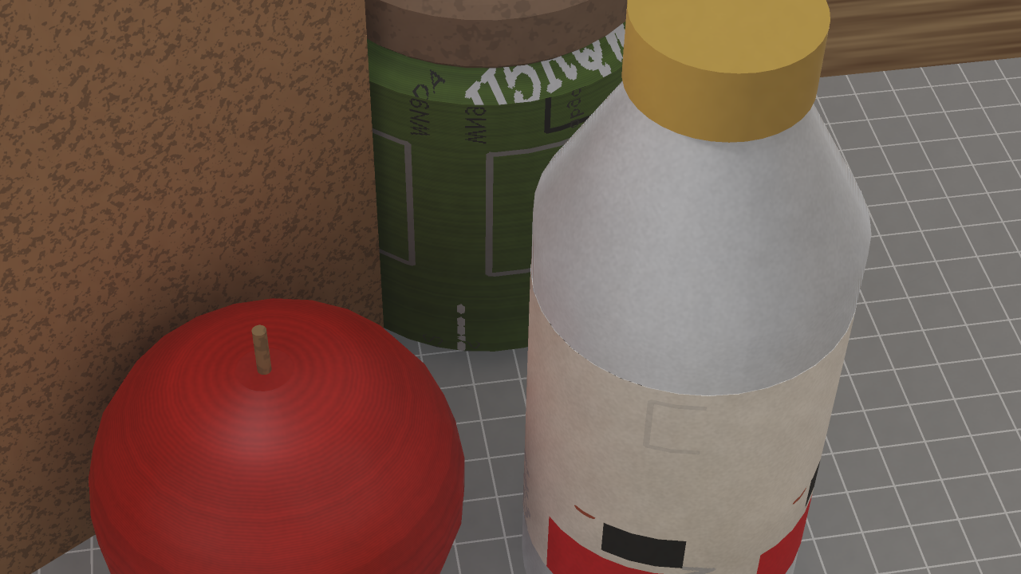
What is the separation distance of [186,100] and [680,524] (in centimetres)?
11.4

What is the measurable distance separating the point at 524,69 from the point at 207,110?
6.3 cm

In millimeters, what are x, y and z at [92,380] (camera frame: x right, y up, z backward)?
(-79, -18, -324)

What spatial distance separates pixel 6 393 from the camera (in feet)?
1.018

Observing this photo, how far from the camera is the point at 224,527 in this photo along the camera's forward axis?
0.288 metres

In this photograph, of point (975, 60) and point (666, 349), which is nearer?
point (666, 349)

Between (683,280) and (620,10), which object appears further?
(620,10)

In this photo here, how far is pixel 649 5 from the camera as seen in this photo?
25.3 cm

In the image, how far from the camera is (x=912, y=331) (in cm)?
39.4

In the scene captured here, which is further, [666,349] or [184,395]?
[184,395]

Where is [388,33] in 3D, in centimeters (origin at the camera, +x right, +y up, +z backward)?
(-2.3, 4.8, -32.6)

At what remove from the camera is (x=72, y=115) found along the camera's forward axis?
283mm

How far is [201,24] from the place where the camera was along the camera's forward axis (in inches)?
11.45

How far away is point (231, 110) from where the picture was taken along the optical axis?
30.8 cm

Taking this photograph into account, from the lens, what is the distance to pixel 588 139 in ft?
0.892

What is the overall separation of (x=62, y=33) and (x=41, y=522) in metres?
0.111

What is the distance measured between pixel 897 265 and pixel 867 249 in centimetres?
13.7

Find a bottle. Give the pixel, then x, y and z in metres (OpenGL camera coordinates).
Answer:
[690, 300], at (0.028, -0.002, -0.262)
